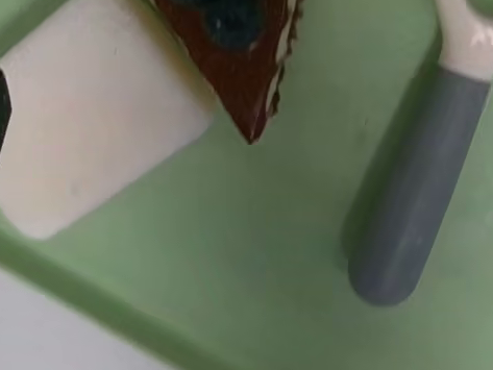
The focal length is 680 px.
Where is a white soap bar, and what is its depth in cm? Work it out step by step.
Pixel: (108, 92)
Endpoints: (26, 37), (128, 185)
Size in pixels = sqrt((128 - 26)^2 + (185 - 37)^2) = 180 px
Real size ≈ 5.8 cm
Depth = focal length * real size / size in pixels = 680 * 5.8 / 180 = 21.9 cm
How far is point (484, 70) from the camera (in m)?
0.202
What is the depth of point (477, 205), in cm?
22.9
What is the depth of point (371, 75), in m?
0.223
